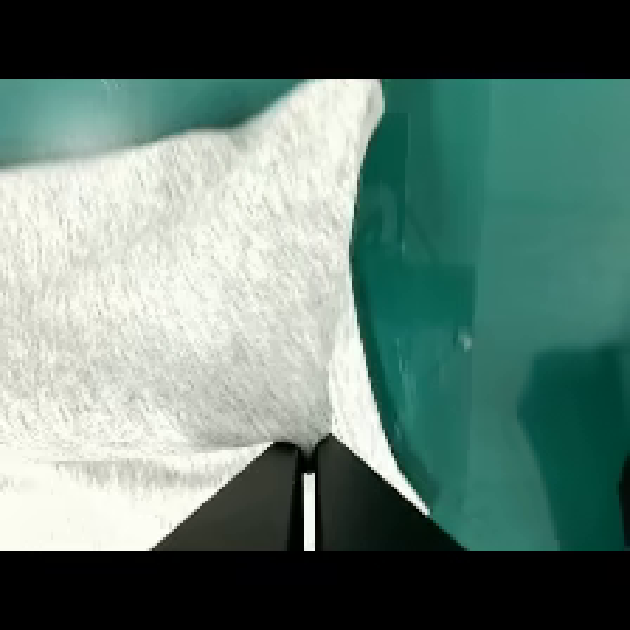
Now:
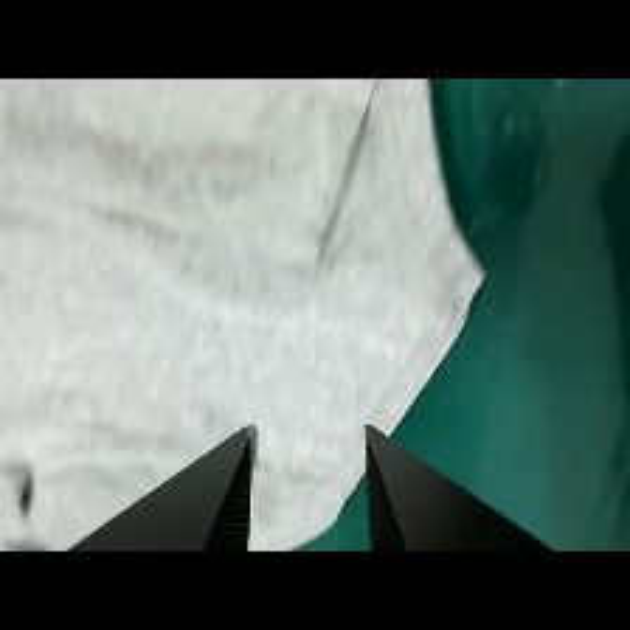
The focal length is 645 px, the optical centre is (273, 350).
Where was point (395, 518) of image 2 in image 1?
on the gripper
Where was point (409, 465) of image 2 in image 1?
on the gripper
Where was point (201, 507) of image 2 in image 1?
on the gripper
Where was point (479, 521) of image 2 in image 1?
on the gripper
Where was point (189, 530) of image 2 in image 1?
on the gripper
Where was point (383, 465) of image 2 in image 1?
on the gripper
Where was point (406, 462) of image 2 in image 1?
on the gripper
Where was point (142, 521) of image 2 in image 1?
on the gripper
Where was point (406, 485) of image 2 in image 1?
on the gripper
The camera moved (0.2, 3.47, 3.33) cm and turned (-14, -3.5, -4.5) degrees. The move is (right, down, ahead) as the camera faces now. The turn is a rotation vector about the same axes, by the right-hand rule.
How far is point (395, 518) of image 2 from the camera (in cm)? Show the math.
Match in image 1: it moves with the camera, so can't triangulate
Depth by eye ≈ 14.2 cm
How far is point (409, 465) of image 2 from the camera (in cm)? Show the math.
Match in image 1: it moves with the camera, so can't triangulate
Depth by eye ≈ 14.3 cm
